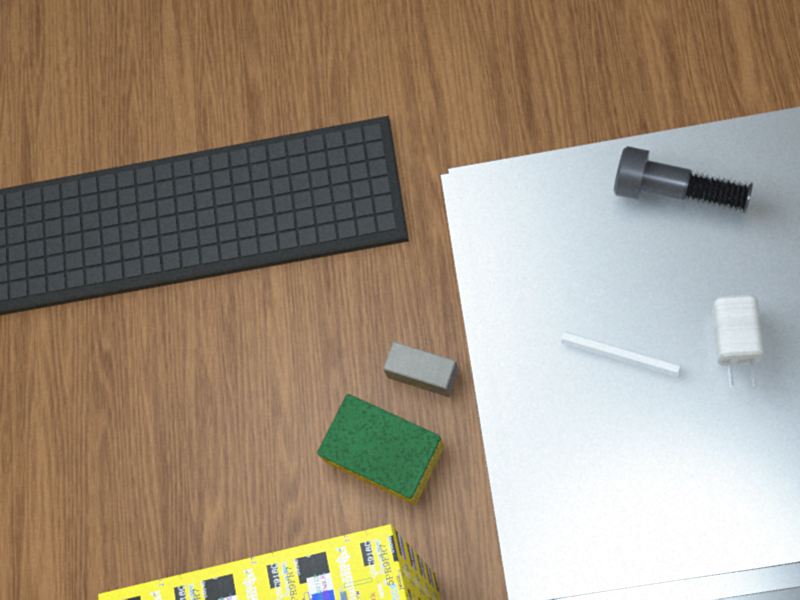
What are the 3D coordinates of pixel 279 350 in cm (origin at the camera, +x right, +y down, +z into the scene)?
(-11.3, 4.7, 118.2)

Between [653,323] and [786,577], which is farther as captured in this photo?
[786,577]

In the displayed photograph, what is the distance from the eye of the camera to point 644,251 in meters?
0.77

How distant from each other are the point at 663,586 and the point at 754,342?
24.3cm

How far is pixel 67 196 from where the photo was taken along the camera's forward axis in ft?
4.08

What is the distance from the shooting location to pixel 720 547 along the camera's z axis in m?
0.71

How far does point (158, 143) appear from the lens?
1267 millimetres

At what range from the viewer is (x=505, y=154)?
1216 mm

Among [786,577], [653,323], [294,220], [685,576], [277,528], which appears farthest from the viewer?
[294,220]

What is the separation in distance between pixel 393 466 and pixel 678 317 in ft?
1.33

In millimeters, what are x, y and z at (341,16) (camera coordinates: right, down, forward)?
(-60, -289, 1287)

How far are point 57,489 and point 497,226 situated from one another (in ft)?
1.90

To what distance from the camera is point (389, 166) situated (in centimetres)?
121.2

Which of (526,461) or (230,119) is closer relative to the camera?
(526,461)

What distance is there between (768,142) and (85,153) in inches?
29.02

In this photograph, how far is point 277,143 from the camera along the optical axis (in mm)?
1231

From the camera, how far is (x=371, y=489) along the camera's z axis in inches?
44.46
